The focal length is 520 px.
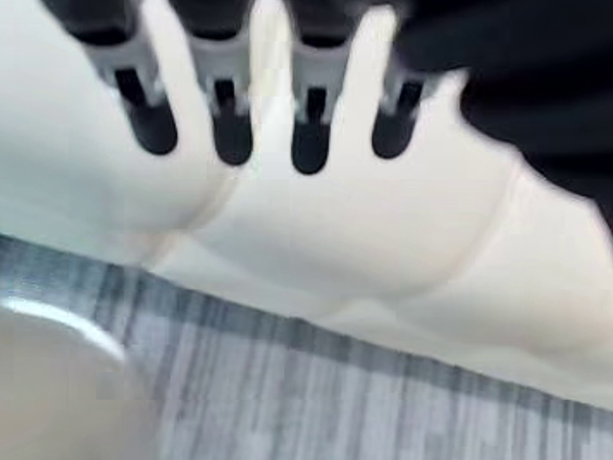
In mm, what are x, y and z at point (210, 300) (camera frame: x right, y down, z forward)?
(-124, 92, 666)

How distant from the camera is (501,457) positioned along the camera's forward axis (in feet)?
2.750

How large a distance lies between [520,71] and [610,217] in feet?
0.152

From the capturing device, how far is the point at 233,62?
105 mm

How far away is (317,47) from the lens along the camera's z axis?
0.347 feet

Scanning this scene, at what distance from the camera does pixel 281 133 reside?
33.4 cm

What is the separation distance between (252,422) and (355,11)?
651mm

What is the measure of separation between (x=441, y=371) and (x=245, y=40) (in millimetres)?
795

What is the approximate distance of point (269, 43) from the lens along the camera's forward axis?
33.2 cm

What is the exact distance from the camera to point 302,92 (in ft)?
0.460

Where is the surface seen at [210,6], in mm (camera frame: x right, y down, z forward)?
(-12, -27, 68)

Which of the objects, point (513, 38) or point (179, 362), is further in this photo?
point (179, 362)

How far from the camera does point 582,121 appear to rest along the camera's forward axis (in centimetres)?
6.2

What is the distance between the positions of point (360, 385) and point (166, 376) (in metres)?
0.281

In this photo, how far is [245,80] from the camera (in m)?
0.123

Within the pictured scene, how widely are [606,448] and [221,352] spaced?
2.538 feet

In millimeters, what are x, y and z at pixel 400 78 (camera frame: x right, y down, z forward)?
(22, -35, 127)

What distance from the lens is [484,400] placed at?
0.844 meters

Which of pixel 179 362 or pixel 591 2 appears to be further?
pixel 179 362

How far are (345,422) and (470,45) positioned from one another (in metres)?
0.719
